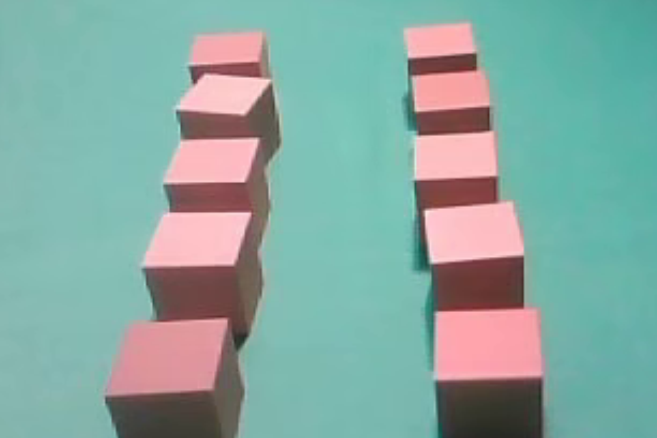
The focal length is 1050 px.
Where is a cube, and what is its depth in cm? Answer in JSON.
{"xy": [177, 391], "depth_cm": 28.3}
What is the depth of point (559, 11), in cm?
52.3
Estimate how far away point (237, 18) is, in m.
0.529
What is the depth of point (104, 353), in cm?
33.0
